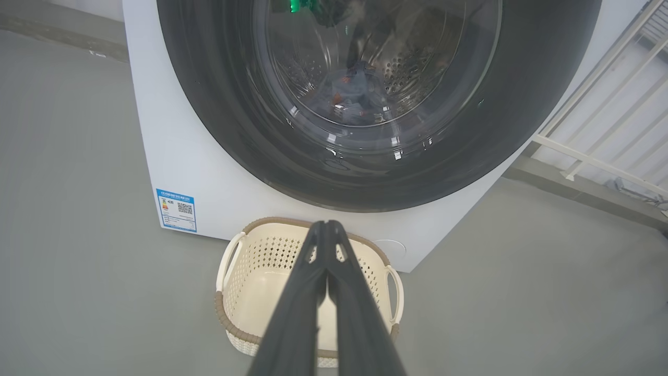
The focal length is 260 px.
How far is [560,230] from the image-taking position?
104.5cm

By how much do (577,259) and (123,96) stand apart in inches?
66.52

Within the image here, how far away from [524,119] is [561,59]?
0.249 ft

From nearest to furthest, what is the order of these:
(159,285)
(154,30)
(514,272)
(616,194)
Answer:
(154,30) → (159,285) → (514,272) → (616,194)

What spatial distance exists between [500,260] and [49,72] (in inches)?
61.82

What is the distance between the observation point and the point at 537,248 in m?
0.897

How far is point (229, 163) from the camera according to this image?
42.8 cm

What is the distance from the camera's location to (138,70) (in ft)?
1.059

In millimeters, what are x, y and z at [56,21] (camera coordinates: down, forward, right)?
(-573, 837, -977)

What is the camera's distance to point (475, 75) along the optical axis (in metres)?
0.340

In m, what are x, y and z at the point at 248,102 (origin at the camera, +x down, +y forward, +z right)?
(-0.104, 0.332, -0.109)

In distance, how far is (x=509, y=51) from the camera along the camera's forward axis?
29.1cm

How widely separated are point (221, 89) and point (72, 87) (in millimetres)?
841

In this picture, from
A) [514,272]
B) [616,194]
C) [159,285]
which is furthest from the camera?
[616,194]

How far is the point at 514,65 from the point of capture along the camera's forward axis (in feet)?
0.970

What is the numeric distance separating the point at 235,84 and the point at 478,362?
680 millimetres

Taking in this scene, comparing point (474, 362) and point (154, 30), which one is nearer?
point (154, 30)

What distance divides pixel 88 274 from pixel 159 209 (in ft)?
0.507

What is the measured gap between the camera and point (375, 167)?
1.295 feet

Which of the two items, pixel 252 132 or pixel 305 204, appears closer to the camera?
pixel 252 132

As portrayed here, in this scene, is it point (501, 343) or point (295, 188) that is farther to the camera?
point (501, 343)

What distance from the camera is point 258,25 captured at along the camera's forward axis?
1.012 ft

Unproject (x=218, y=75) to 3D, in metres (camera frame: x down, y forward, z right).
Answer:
(-0.129, 0.307, -0.138)
